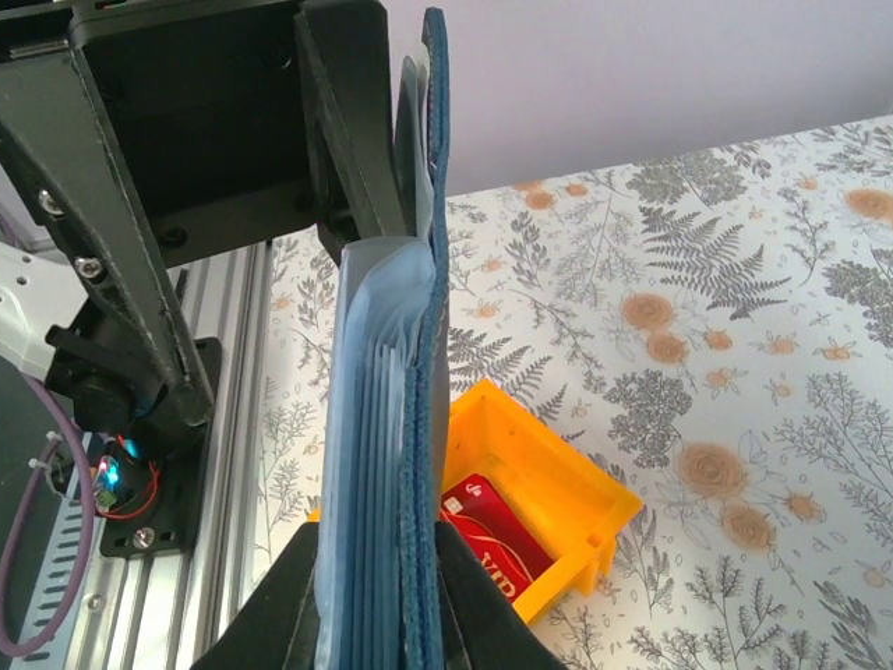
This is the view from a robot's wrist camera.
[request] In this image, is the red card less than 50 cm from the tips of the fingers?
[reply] Yes
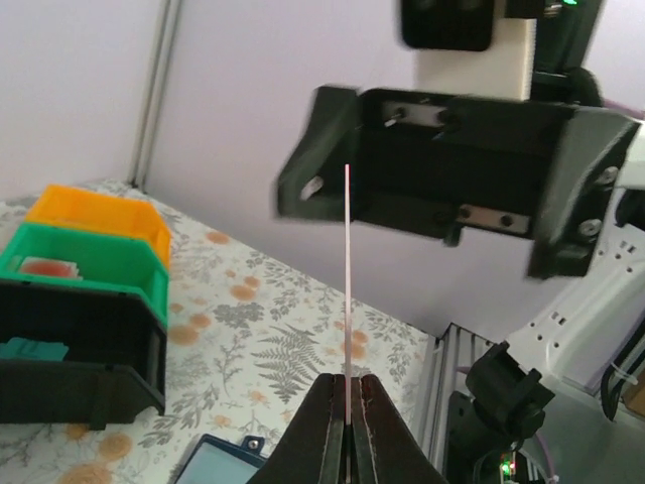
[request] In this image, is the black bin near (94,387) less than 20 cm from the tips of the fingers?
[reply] No
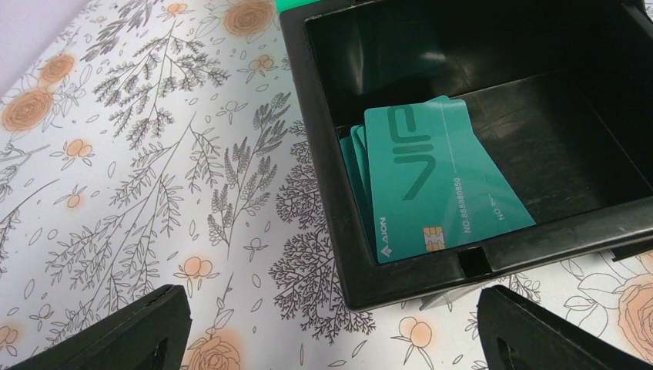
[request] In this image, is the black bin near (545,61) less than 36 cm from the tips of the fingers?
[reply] Yes
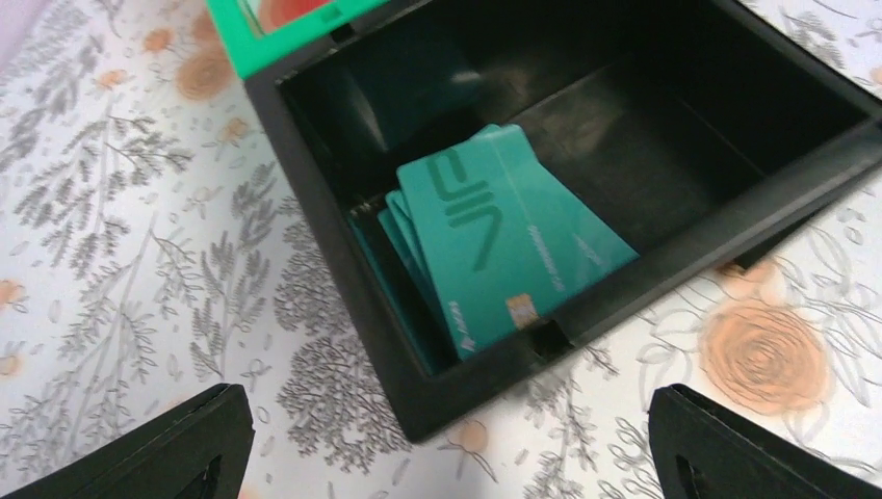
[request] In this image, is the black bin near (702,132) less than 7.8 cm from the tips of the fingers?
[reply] No
